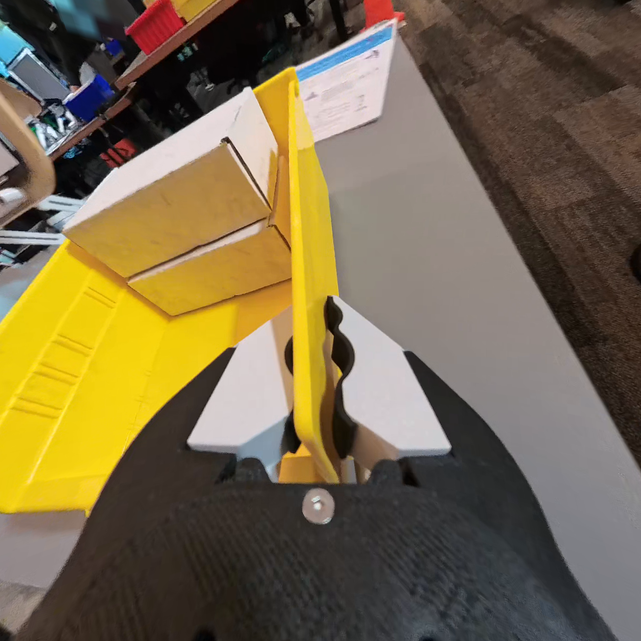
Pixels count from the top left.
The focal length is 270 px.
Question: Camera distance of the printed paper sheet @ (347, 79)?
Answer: Close to 0.412 metres.

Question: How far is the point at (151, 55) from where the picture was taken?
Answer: It's roughly 1.289 metres from the lens.

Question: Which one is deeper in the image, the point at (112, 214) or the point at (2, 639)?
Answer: the point at (2, 639)

